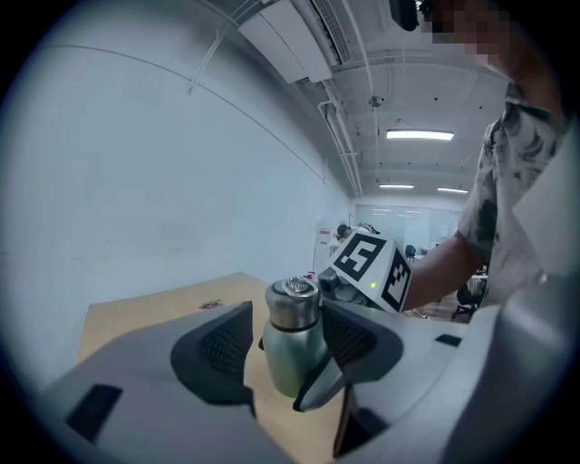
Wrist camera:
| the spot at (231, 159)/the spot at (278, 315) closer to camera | spot at (278, 315) |
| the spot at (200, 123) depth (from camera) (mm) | 701 |
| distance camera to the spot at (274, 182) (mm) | 1464 |
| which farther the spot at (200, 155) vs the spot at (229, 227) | spot at (229, 227) |
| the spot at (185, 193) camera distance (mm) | 716 |
